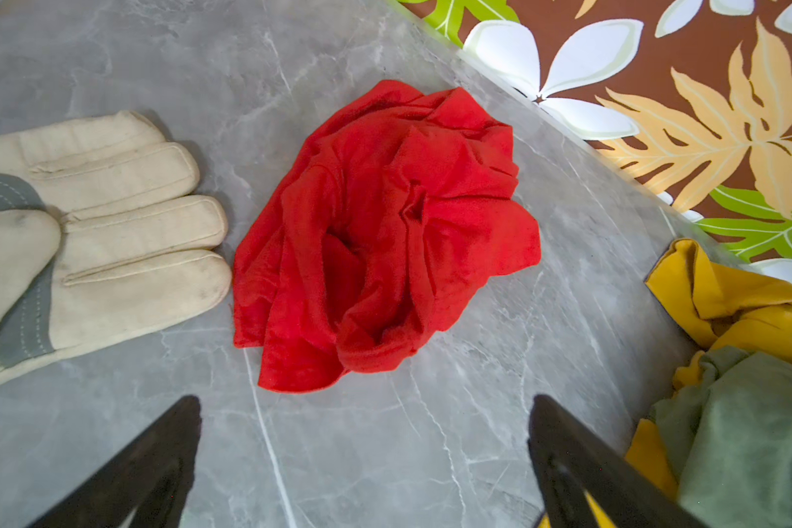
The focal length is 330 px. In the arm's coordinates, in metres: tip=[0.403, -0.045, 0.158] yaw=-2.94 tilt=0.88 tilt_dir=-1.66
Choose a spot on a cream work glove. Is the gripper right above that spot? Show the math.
Cream work glove: at (84, 187)
Spot straight below the gripper: (292, 390)
Error right in the image ≈ -0.136 m
Error up in the image ≈ 0.113 m
Image right, in the arm's axes = (cos(yaw), sin(yaw)) = (cos(-2.94), sin(-2.94)) = (-0.980, -0.200)
Image up, in the arm's axes = (-sin(yaw), cos(yaw)) = (0.200, -0.980)
Move = error right * image right + error up * image up = -0.136 * (-0.980, -0.200) + 0.113 * (0.200, -0.980) = (0.156, -0.084) m
Goal = tip + move = (0.403, -0.045) + (0.156, -0.084) = (0.559, -0.129) m
Length of the move = sqrt(0.156^2 + (-0.084)^2) = 0.177 m
Lined up (within 0.02 m)? 0.177 >= 0.02, so no
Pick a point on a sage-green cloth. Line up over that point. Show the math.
Sage-green cloth: at (748, 430)
Spot straight below the gripper: (292, 390)
Error right in the image ≈ 0.327 m
Error up in the image ≈ -0.030 m
Image right, in the arm's axes = (cos(yaw), sin(yaw)) = (cos(-2.94), sin(-2.94)) = (-0.980, -0.200)
Image up, in the arm's axes = (-sin(yaw), cos(yaw)) = (0.200, -0.980)
Move = error right * image right + error up * image up = 0.327 * (-0.980, -0.200) + (-0.030) * (0.200, -0.980) = (-0.326, -0.036) m
Goal = tip + move = (0.403, -0.045) + (-0.326, -0.036) = (0.077, -0.081) m
Length of the move = sqrt((-0.326)^2 + (-0.036)^2) = 0.328 m
Lined up to begin with (within 0.02 m)? 0.328 >= 0.02, so no
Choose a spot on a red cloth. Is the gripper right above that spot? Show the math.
Red cloth: at (390, 222)
Spot straight below the gripper: (292, 390)
Error right in the image ≈ 0.044 m
Error up in the image ≈ 0.089 m
Image right, in the arm's axes = (cos(yaw), sin(yaw)) = (cos(-2.94), sin(-2.94)) = (-0.980, -0.200)
Image up, in the arm's axes = (-sin(yaw), cos(yaw)) = (0.200, -0.980)
Move = error right * image right + error up * image up = 0.044 * (-0.980, -0.200) + 0.089 * (0.200, -0.980) = (-0.025, -0.096) m
Goal = tip + move = (0.403, -0.045) + (-0.025, -0.096) = (0.378, -0.141) m
Length of the move = sqrt((-0.025)^2 + (-0.096)^2) = 0.099 m
Lined up (within 0.02 m)? 0.099 >= 0.02, so no
